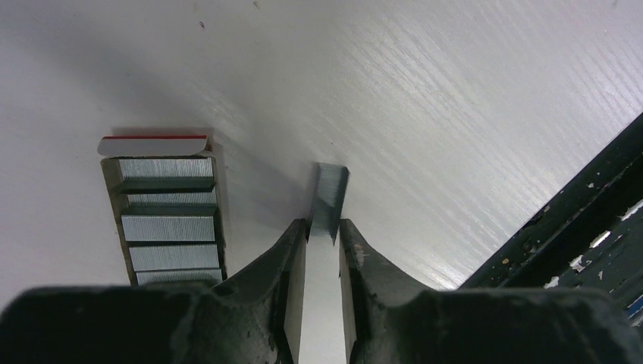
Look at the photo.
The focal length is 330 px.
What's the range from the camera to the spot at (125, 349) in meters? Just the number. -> 0.030
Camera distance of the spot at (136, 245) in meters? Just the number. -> 0.136
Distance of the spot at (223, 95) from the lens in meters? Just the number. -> 0.126
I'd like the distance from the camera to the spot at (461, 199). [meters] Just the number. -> 0.157
